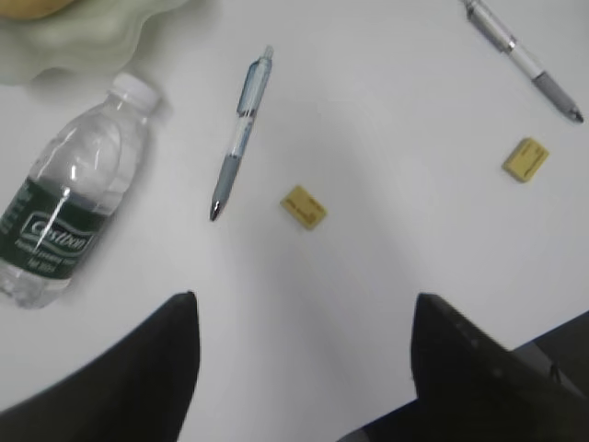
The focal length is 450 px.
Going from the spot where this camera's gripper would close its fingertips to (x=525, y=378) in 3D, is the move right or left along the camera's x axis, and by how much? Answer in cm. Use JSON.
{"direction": "right", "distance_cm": 3.7}

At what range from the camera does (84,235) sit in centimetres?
30.7

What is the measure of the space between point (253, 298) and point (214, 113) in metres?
0.149

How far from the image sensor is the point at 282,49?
358mm

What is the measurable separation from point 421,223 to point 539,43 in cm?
17.7

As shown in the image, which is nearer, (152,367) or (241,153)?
(152,367)

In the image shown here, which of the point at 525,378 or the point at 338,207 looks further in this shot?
the point at 338,207

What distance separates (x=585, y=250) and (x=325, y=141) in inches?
9.32

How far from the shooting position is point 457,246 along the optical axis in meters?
0.372

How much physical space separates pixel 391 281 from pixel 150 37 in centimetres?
26.9

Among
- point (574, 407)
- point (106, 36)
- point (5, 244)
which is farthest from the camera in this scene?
point (106, 36)

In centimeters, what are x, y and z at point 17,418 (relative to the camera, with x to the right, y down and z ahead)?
(-4.0, 3.1, 6.6)

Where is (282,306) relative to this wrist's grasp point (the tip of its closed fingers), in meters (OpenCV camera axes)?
(-0.013, 0.046, 0.241)

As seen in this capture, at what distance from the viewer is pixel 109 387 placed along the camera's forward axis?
0.248ft

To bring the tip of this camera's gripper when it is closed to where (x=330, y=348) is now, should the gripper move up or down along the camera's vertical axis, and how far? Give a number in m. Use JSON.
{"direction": "down", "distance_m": 0.081}

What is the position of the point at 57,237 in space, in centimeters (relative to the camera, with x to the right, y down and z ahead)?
(-15.3, 2.1, 29.4)

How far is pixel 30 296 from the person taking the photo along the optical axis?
0.995ft

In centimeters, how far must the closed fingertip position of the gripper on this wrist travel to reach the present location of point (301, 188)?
23.6

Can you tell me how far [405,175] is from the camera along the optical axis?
1.207ft

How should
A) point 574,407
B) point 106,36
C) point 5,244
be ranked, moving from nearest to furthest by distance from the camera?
point 574,407, point 5,244, point 106,36

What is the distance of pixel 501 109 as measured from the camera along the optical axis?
37.4 cm

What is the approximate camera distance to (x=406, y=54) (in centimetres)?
36.7

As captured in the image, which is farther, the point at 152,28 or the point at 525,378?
the point at 152,28

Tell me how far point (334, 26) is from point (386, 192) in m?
0.139

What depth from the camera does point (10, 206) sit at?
0.298 m

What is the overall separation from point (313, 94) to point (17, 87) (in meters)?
0.224

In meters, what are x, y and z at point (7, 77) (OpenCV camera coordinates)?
(-0.205, -0.090, 0.326)
